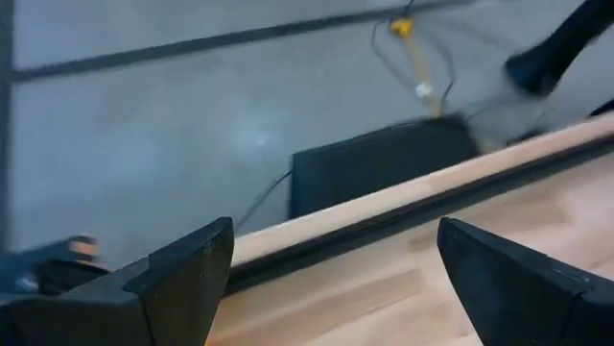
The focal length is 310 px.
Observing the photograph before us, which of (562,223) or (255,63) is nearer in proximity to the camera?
(562,223)

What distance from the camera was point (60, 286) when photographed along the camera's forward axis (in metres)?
0.222

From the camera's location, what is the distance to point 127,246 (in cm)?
103.9

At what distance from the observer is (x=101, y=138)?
47.90 inches

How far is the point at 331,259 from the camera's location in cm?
27.1

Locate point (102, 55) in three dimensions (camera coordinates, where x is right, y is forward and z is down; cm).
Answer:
(-93.0, 137.7, -54.0)

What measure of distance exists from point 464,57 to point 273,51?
970mm

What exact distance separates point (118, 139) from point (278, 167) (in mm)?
645

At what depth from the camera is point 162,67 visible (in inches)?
54.13

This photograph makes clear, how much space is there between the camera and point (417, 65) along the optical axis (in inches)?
60.20

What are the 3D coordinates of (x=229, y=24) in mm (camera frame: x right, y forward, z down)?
(-393, 1520, -745)

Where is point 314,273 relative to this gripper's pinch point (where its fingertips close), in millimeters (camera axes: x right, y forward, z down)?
(-6, 156, 64)

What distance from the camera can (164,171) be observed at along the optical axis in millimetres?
1188

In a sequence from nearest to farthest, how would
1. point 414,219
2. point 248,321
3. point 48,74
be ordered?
1. point 248,321
2. point 414,219
3. point 48,74

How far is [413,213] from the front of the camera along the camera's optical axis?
28.6 centimetres

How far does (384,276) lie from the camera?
0.270 meters

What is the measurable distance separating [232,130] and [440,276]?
1.139 metres

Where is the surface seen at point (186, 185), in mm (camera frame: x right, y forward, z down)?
(-465, 1171, 34)

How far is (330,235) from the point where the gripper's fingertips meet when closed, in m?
0.162

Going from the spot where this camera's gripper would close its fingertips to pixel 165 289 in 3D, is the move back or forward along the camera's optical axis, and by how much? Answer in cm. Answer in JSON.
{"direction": "back", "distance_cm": 4.4}

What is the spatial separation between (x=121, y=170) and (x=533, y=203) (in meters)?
1.277

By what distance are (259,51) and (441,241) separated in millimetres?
1517

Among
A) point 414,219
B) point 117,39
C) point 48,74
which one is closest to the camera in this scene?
point 414,219

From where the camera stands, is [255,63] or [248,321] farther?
[255,63]

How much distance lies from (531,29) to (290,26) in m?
1.330

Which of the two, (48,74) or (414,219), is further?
(48,74)

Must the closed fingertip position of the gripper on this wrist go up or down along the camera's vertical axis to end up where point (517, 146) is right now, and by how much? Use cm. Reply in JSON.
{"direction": "up", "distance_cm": 5.0}
